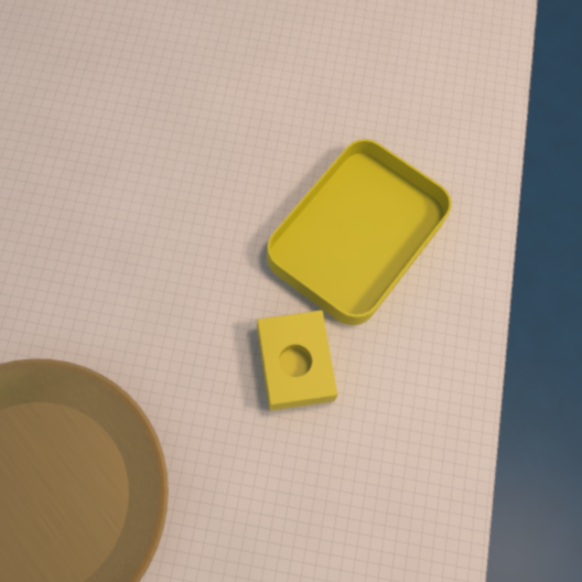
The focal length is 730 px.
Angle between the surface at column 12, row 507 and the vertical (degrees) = 90
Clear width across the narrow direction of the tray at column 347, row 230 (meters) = 0.104
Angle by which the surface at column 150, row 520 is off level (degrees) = 28
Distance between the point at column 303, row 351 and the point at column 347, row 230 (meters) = 0.122
